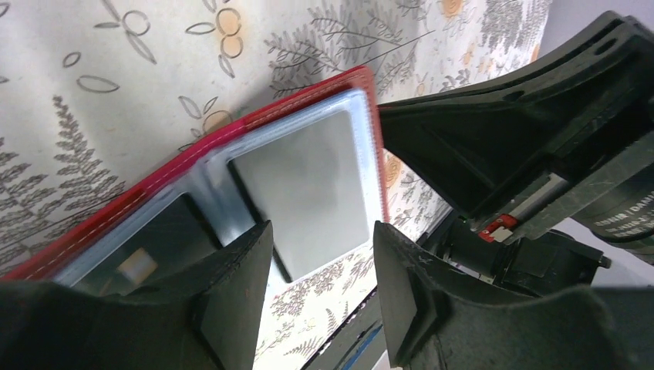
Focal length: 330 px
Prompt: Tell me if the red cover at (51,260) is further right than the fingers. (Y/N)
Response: N

